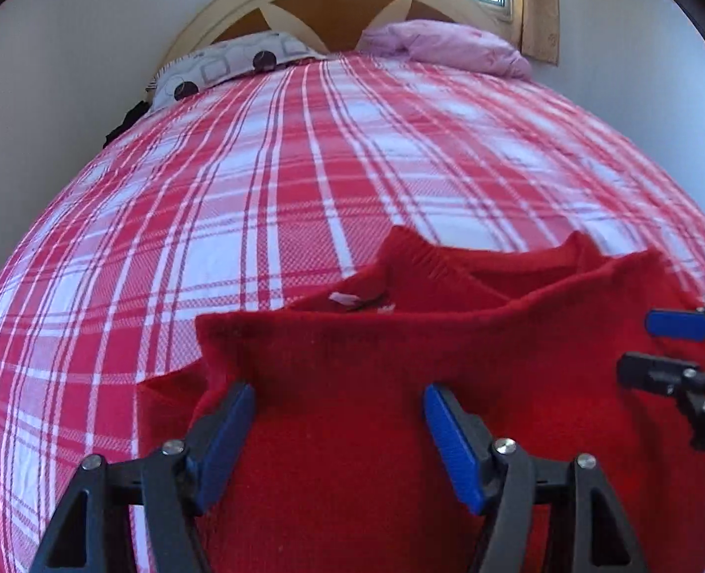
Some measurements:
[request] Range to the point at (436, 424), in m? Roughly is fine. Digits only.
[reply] 0.10
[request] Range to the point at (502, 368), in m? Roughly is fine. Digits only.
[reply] 0.11
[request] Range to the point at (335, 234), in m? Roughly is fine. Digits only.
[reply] 0.19
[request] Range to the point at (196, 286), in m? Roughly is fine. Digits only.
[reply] 0.17
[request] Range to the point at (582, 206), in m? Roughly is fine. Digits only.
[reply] 0.23
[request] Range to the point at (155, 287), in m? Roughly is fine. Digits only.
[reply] 0.17
